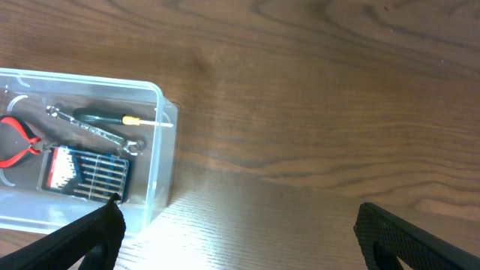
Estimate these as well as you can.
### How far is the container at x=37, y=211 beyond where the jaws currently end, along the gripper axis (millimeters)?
About 206 mm

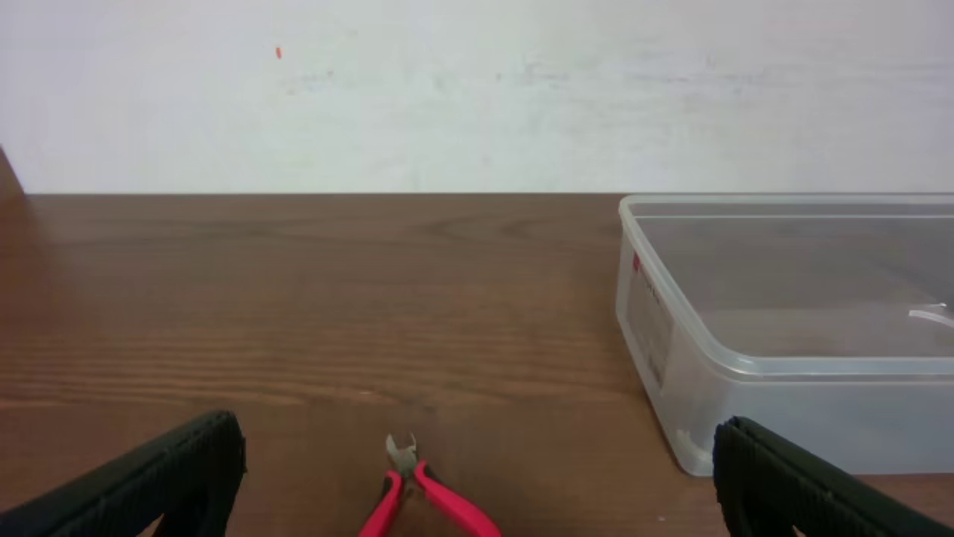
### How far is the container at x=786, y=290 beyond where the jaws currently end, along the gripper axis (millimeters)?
About 283 mm

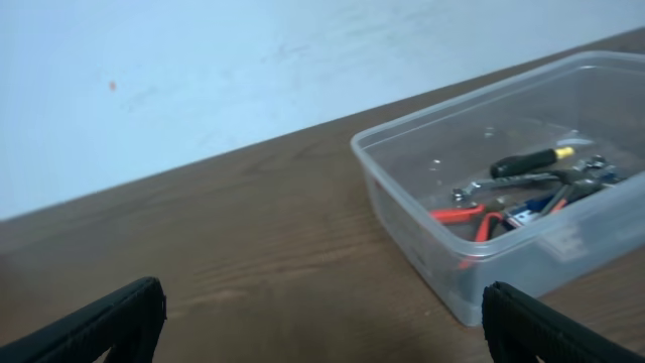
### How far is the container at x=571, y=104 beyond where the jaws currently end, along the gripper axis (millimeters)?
About 330 mm

